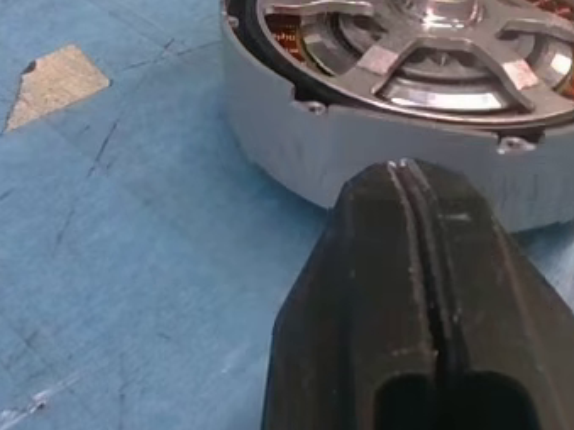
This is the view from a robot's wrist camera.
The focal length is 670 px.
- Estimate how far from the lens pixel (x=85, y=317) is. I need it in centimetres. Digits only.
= 12.3
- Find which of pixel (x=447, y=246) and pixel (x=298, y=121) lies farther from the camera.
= pixel (x=298, y=121)
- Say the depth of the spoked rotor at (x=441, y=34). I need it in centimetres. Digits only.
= 13.4
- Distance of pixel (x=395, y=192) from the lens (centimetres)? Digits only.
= 8.4
